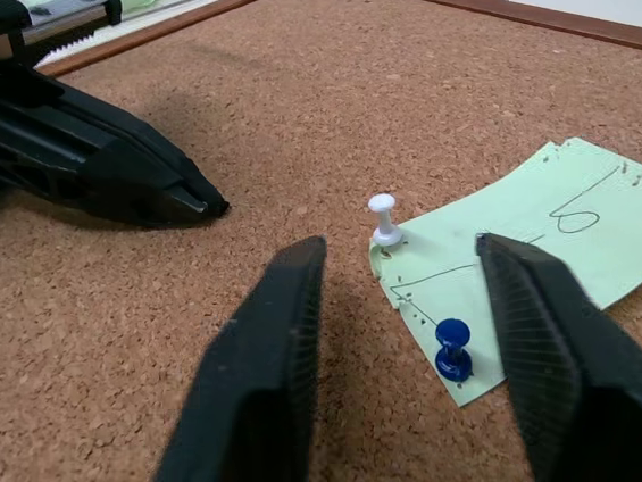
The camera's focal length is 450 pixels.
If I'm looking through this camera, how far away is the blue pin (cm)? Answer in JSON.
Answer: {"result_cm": 9}
